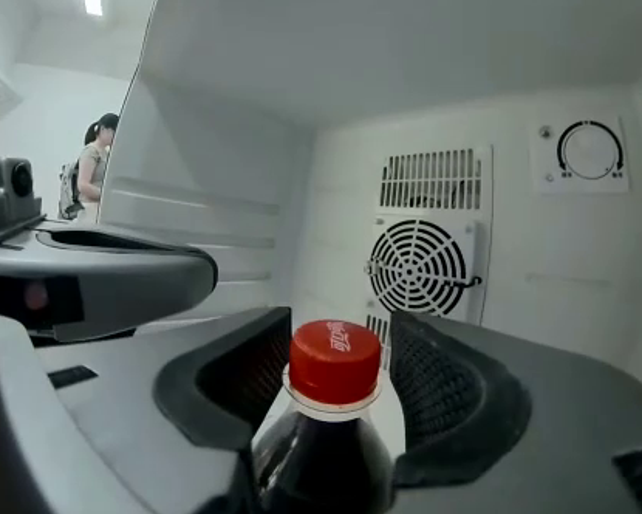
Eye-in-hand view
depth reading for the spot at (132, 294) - 8.1 centimetres.
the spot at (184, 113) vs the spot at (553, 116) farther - The spot at (184, 113).
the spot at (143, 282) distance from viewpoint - 8.3 centimetres.
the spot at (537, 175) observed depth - 9.4 centimetres.
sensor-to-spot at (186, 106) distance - 18.9 centimetres.
